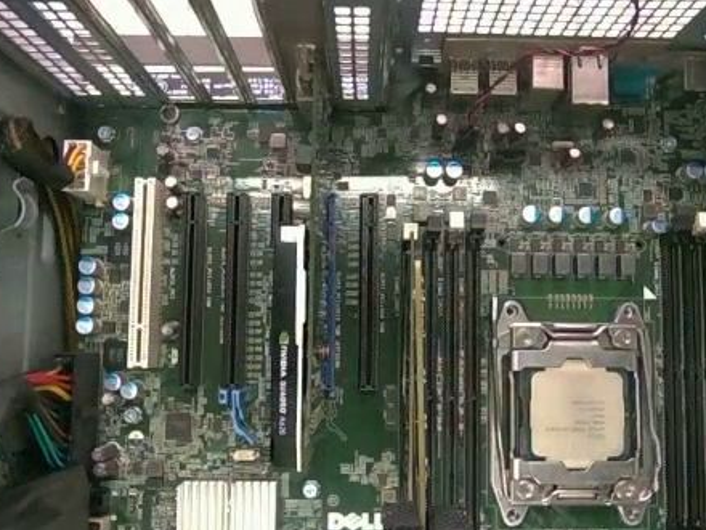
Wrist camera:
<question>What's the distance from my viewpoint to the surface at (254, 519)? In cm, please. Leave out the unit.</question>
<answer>27.8</answer>
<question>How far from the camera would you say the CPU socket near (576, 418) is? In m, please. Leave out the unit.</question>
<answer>0.281</answer>
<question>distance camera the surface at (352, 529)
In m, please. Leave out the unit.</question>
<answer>0.286</answer>
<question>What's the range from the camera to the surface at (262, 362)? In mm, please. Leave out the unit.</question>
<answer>293</answer>
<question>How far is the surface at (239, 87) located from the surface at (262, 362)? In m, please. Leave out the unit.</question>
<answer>0.124</answer>
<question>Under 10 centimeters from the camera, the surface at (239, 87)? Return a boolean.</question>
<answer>false</answer>
